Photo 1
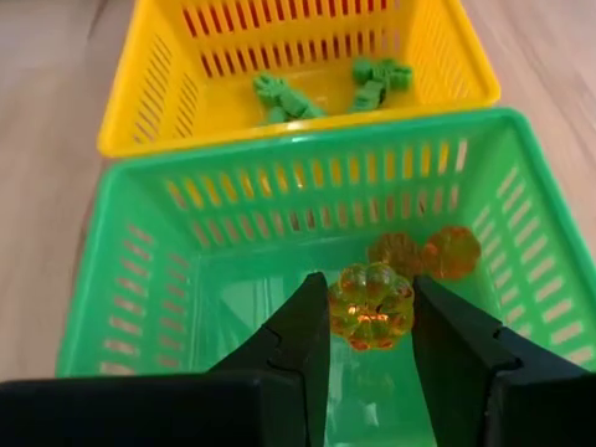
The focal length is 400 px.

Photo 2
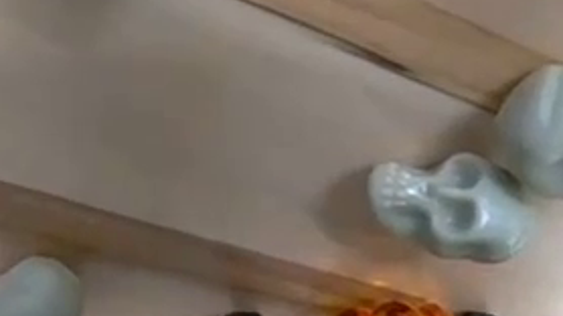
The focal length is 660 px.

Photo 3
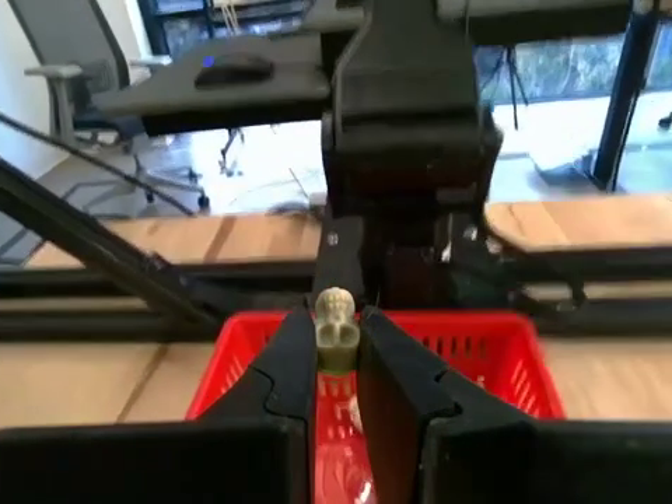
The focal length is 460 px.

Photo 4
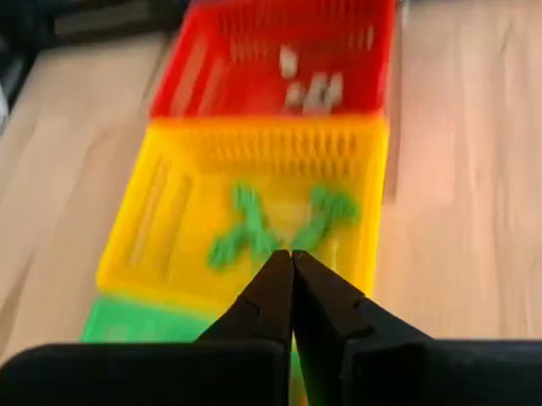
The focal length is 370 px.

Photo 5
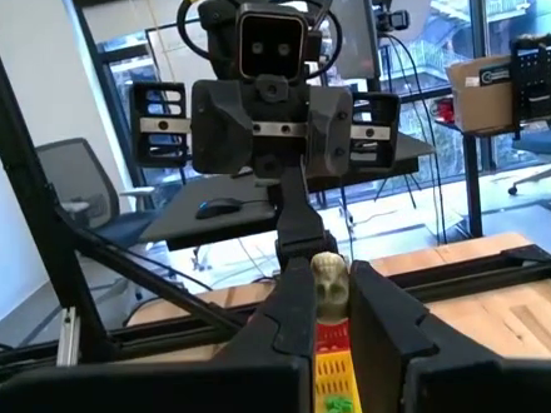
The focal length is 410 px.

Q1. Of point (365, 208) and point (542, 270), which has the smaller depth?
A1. point (542, 270)

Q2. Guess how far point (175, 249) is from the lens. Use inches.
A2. 42.3

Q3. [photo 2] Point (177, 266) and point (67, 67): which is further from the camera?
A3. point (177, 266)

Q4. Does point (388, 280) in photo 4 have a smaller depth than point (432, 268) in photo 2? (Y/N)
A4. N

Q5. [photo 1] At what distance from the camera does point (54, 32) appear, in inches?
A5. 12.4

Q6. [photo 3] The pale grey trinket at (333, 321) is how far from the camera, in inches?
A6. 3.8

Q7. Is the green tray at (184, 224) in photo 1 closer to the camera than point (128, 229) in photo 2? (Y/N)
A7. N

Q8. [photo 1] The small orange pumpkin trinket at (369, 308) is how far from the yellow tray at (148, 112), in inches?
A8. 5.6

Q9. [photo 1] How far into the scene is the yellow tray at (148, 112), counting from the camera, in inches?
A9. 7.4

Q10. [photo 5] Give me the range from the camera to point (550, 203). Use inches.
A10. 110.8

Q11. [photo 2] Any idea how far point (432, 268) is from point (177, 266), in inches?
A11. 1.4

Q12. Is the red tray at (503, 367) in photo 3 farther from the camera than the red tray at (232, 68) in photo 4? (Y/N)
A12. N

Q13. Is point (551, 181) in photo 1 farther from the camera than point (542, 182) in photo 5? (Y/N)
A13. N

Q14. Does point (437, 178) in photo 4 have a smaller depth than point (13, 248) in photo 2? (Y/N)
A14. N

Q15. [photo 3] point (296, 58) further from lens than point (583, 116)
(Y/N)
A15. N

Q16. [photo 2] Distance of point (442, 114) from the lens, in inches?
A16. 2.9

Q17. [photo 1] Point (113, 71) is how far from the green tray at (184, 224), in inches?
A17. 6.5

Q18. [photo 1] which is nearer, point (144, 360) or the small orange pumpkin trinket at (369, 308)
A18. small orange pumpkin trinket at (369, 308)

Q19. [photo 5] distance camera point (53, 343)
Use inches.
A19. 28.1

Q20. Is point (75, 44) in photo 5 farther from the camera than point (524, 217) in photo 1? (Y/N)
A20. Y

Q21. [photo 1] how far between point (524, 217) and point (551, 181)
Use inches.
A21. 0.6

